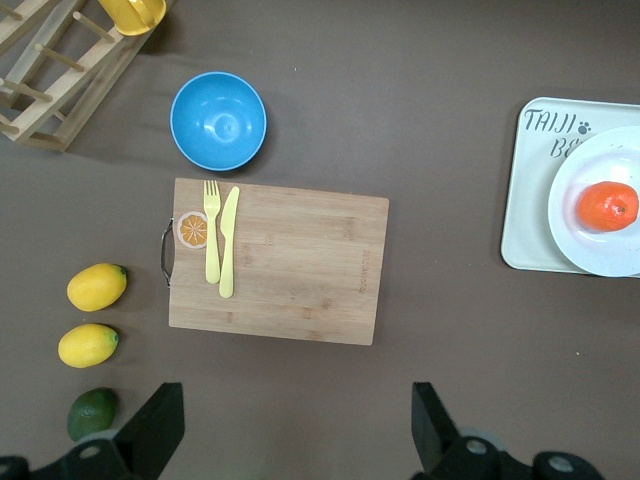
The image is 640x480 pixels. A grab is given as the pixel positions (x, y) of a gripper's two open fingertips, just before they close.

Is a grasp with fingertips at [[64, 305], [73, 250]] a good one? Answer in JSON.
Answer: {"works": false, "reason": "misses"}

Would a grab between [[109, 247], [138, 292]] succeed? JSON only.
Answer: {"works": false, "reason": "slips"}

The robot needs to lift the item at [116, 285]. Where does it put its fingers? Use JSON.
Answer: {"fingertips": [[88, 260], [113, 310]]}

